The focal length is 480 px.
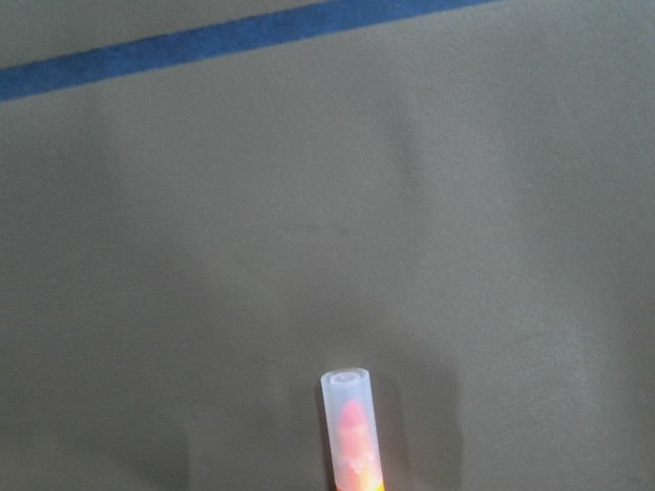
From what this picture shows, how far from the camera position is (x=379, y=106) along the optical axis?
0.15 meters

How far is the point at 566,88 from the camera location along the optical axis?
154 millimetres

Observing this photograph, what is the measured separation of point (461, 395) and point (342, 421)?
4.2 cm

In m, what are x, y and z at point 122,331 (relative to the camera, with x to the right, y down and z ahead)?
(-0.068, 0.028, 0.158)

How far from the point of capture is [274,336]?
0.16 m

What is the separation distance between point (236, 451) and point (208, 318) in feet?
0.15

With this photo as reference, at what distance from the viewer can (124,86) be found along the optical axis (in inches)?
6.00

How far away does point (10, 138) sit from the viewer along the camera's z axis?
0.502 ft

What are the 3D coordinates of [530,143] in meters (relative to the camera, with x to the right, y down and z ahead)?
(0.066, -0.034, 0.155)

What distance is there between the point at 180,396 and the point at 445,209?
108 millimetres

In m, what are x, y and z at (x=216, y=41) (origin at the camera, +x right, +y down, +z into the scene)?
(-0.036, -0.066, 0.152)

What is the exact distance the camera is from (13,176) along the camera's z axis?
0.505ft

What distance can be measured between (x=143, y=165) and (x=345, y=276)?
0.246 ft

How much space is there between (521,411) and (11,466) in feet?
0.57

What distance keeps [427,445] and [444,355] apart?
32 mm

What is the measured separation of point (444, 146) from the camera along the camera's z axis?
0.508ft

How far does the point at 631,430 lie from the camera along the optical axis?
0.532ft

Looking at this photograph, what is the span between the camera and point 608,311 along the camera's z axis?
0.522 feet
